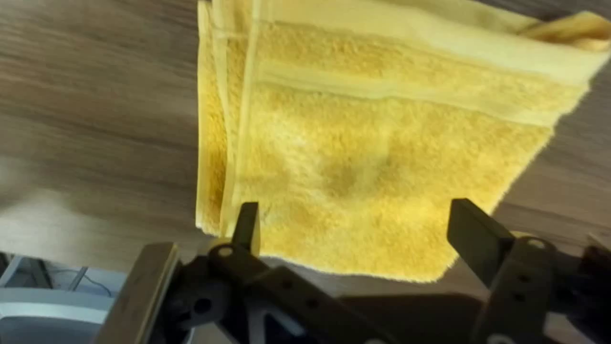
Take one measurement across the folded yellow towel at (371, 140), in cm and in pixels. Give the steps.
Real size ≈ 18.1 cm
Endpoints: (198, 139), (548, 142)
Apparent size = √((548 − 198)² + (142 − 139)²) = 350 px
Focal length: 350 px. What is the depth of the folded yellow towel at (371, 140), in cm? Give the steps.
Depth = focal length × real size / apparent size = 350 × 18.1 / 350 = 18.1 cm
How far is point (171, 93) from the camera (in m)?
0.185
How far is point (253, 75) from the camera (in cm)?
15.9
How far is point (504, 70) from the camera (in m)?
0.156
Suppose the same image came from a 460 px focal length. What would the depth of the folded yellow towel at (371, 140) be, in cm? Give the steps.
Depth = focal length × real size / apparent size = 460 × 18.1 / 350 = 23.8 cm
